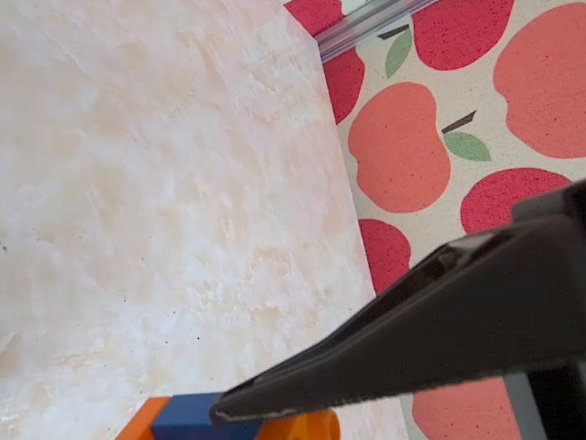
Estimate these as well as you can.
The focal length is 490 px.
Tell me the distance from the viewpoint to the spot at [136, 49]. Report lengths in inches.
14
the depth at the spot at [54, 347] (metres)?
0.21
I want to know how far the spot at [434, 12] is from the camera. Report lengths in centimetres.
84
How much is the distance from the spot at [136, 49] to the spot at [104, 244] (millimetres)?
157
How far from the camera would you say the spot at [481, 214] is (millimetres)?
763
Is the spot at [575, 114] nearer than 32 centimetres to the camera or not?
No.
